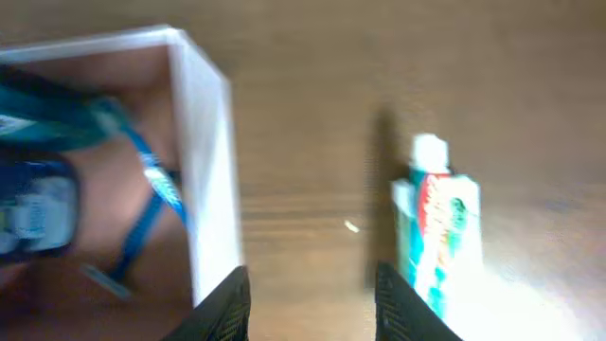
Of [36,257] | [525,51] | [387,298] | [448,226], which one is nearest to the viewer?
[387,298]

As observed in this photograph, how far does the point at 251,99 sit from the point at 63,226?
0.187m

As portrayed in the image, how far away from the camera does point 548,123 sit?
25.2 centimetres

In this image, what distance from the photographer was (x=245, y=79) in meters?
0.273

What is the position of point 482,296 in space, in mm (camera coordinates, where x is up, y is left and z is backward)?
(-104, -149, -249)

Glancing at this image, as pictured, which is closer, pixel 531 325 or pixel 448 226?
pixel 448 226

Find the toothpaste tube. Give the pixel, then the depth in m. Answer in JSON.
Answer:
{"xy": [440, 227], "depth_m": 0.209}

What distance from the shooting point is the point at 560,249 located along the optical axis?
0.809 feet

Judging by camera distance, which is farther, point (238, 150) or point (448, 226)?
point (238, 150)

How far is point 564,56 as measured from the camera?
0.253 m

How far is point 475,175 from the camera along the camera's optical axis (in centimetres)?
25.4

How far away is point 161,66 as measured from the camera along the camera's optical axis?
222mm

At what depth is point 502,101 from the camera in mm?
255

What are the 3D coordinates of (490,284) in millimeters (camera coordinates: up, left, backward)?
(-94, -156, -249)

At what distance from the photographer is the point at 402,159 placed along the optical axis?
0.259m

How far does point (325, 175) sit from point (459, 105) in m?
0.128

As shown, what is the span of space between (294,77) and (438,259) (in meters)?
0.184

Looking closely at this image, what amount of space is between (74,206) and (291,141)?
0.636 feet
